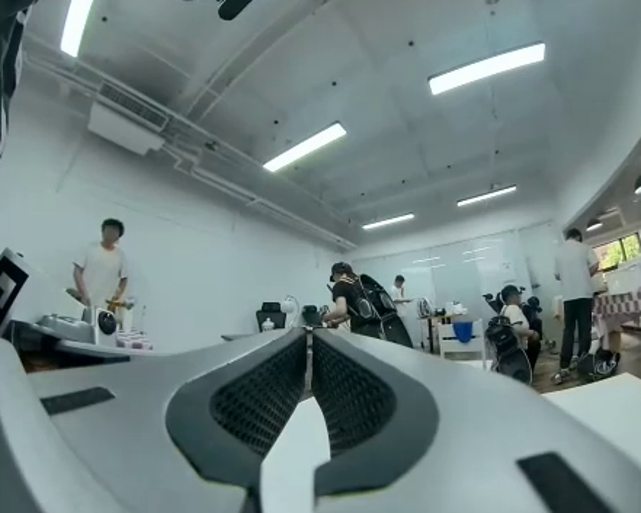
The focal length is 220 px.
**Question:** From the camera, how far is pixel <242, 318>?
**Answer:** approximately 11.5 ft

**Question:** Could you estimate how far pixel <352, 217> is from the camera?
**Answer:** approximately 19.6 ft

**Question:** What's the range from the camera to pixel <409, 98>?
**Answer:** approximately 7.9 ft

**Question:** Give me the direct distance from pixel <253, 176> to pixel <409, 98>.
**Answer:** approximately 9.7 ft

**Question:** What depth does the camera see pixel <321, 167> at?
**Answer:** approximately 13.2 ft

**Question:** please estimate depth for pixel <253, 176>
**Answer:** approximately 12.5 ft

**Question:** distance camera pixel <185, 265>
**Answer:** approximately 9.4 ft

